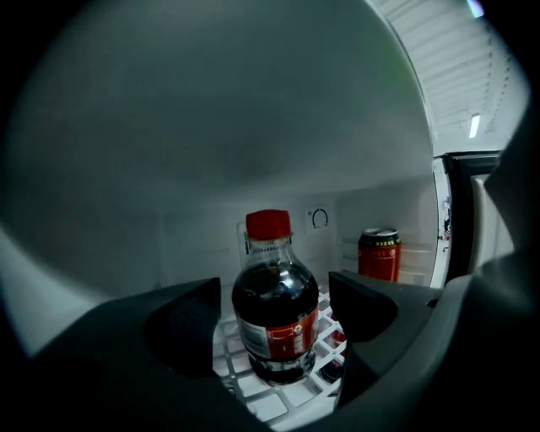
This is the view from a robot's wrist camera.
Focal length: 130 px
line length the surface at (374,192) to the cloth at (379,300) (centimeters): cloth not visible
